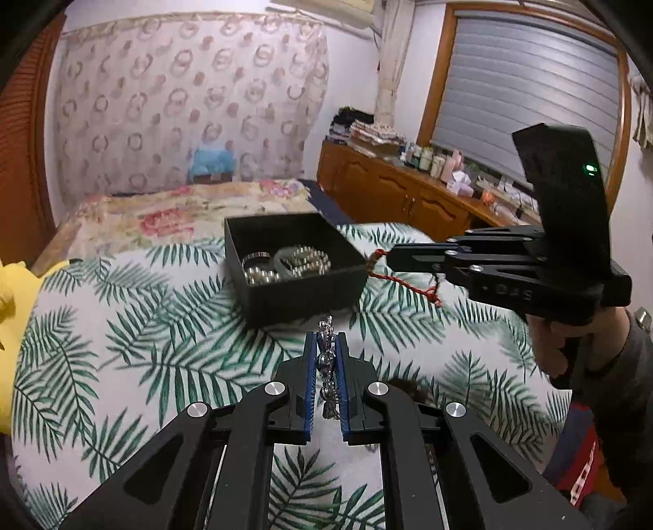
**Question:** Depth estimate for the spot at (265, 68), please.
**Answer:** Somewhere near 141.3 cm.

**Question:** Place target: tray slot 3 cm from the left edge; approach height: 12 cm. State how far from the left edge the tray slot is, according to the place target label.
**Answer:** The tray slot is 3 cm from the left edge.

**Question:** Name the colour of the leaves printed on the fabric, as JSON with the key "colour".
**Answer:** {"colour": "green"}

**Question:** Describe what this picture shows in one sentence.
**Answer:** A gripper holds a shiny chain-like piece of jewelry over a leaf-patterned surface with an open box of jewelry, while a hand holds another black device on the right in a bedroom.

**Question:** Compute the depth difference, the spot at (204, 180) minus the spot at (337, 347).
**Answer:** Close to 147.4 cm.

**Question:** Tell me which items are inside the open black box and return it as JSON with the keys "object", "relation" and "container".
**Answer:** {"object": "bracelets or similar jewelry", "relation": "in", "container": "open black box"}

**Question:** Please report the distance between the lens and the black jewelry box at pixel (302, 294).
**Answer:** It's about 22.8 cm away.

